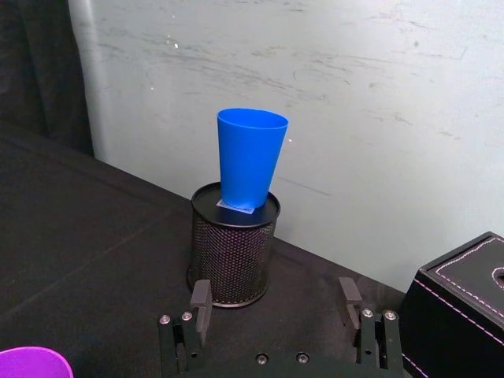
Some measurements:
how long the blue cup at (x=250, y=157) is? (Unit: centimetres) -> Roughly 9.9 cm.
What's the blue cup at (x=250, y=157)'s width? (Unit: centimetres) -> Close to 5.1 cm.
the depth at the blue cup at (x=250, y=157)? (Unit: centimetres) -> Depth: 25.8 cm.
